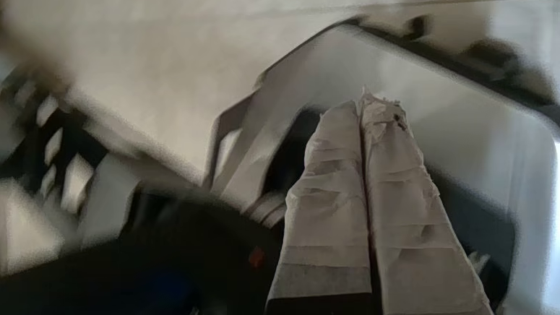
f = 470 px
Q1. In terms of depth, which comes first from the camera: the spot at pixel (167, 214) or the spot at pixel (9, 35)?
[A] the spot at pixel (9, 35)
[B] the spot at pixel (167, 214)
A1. B

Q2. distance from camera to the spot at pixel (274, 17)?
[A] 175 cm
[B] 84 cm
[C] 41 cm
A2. B

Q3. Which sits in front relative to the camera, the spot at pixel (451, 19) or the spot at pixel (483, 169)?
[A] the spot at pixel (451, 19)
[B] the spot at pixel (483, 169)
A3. B

